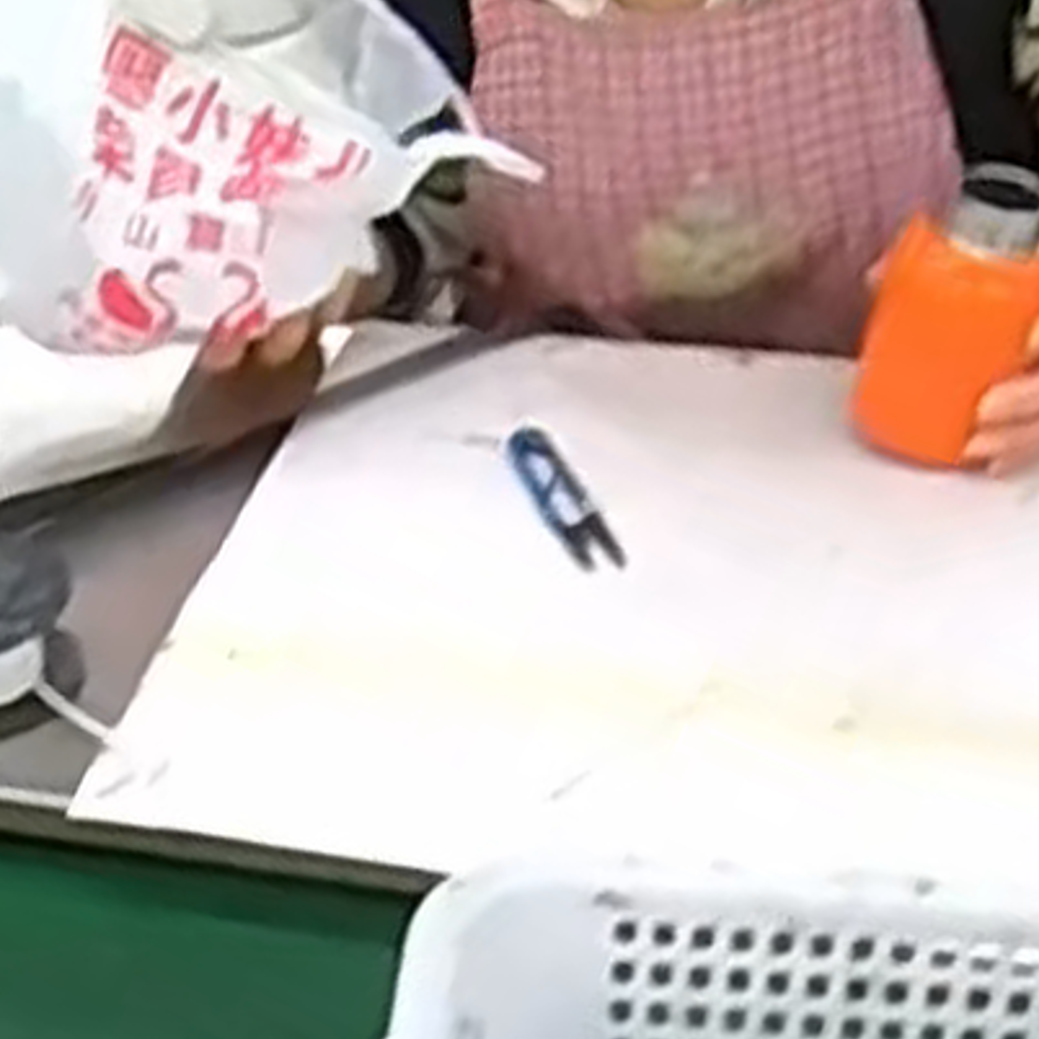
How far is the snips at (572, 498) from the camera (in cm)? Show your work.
Edge pixels: (519, 426), (615, 568)
True span ≈ 7.4 cm
Span in pixels = sqrt((615 - 519)^2 + (568 - 426)^2) = 171 px
Focal length ≈ 2030 px
Depth = focal length * true span / span in pixels = 2030 * 7.4 / 171 = 87.8 cm
